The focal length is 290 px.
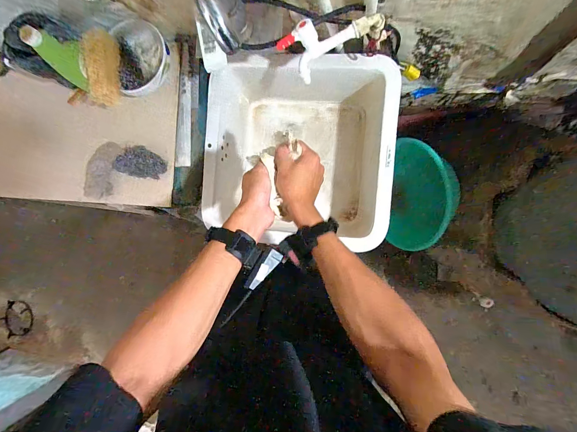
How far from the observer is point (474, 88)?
0.92 metres

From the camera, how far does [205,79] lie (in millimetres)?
700

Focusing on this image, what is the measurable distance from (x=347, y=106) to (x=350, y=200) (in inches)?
10.76

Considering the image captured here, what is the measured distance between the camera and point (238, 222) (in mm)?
401

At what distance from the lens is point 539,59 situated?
664 millimetres

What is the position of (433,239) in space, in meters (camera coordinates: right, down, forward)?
(0.451, 0.074, 0.893)

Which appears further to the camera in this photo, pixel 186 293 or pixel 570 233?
pixel 570 233

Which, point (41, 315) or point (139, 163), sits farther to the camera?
point (41, 315)

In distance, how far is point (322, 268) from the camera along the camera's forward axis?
0.40 m

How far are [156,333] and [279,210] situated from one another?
0.24m

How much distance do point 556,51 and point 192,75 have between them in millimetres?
818

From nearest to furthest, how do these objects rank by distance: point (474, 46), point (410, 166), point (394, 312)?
point (394, 312), point (474, 46), point (410, 166)

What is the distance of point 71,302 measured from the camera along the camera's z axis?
5.358 feet

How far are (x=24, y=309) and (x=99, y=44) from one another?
1.85 m

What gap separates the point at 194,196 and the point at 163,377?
478 mm

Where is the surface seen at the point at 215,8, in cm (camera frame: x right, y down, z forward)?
(-7.3, -20.9, 28.6)

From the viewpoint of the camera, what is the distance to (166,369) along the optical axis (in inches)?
12.48

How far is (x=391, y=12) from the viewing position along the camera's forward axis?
0.58m

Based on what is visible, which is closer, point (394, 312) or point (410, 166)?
point (394, 312)

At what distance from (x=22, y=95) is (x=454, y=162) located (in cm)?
143.2

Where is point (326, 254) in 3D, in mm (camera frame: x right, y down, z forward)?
(53, 54, 399)

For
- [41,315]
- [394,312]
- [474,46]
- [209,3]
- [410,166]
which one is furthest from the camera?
[41,315]

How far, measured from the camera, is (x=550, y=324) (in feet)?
2.16
